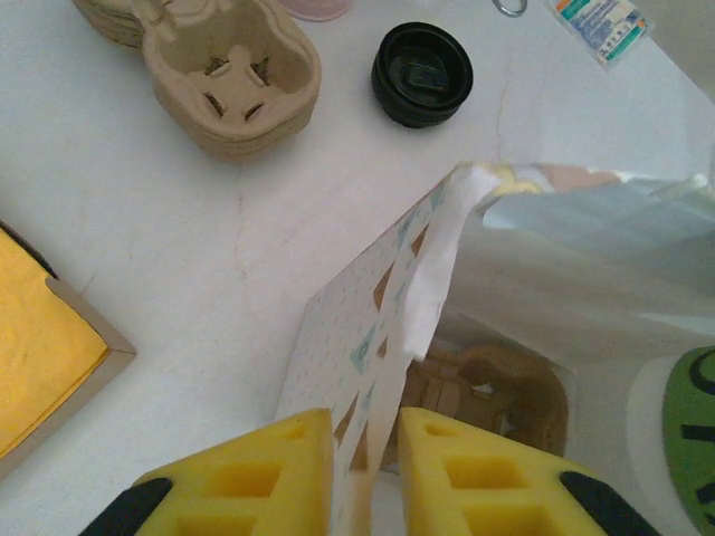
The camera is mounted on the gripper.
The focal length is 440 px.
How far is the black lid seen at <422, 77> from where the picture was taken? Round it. Its depth is about 40 cm.
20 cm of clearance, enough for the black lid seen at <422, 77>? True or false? true
